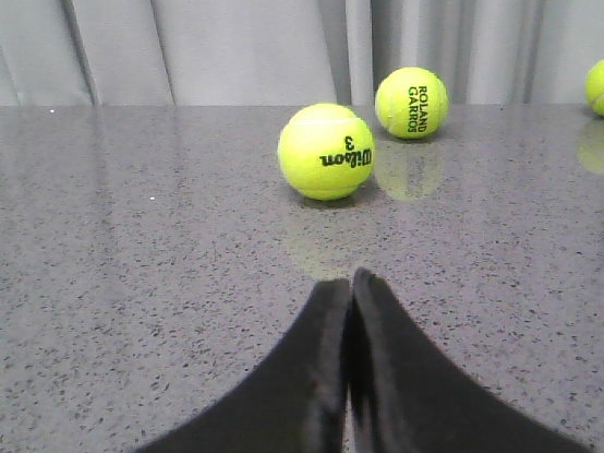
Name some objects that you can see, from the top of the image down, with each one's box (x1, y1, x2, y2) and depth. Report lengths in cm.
- yellow tennis ball: [375, 67, 449, 139]; 48.0 cm
- yellow tennis ball: [277, 103, 375, 201]; 34.8 cm

